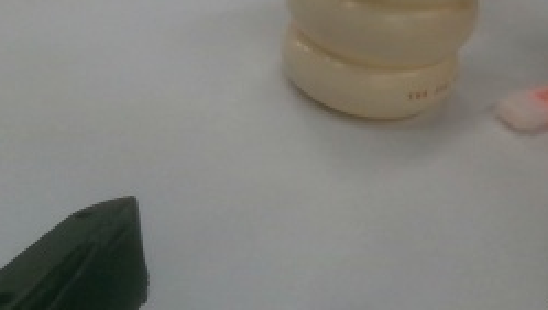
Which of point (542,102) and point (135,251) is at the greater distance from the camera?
point (542,102)

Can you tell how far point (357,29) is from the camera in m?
0.225

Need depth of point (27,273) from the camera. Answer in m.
0.069

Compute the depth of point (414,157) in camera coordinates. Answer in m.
0.240

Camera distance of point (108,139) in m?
0.235

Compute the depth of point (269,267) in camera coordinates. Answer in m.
0.185

